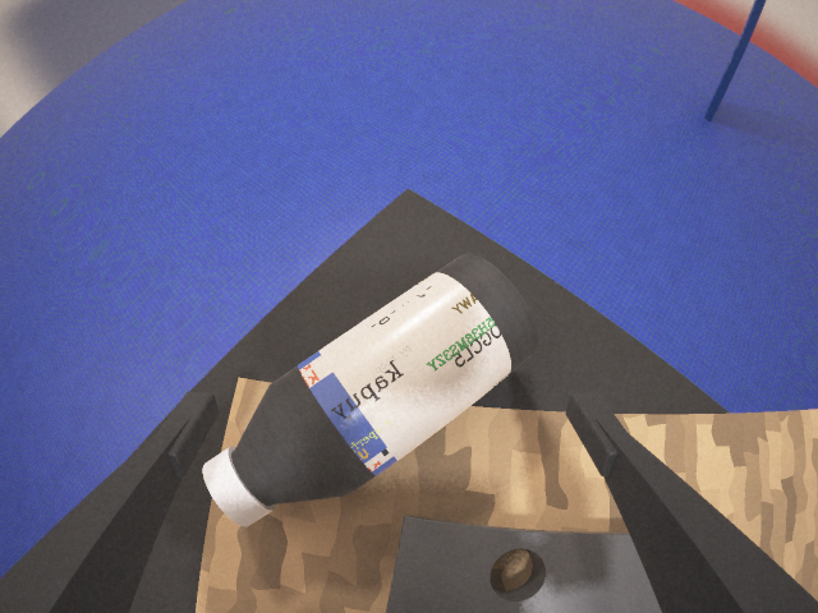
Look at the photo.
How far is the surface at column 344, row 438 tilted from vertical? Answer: ~59°
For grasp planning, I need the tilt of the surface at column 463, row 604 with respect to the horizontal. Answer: ~0°
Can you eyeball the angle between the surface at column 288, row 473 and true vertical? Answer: ~50°
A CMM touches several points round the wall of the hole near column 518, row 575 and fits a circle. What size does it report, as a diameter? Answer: ~2.1 centimeters
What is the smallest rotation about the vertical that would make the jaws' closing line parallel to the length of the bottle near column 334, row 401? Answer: ~36°
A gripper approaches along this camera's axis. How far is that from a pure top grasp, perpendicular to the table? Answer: ~28°
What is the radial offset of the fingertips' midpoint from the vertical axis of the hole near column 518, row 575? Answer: ~7.1 centimeters
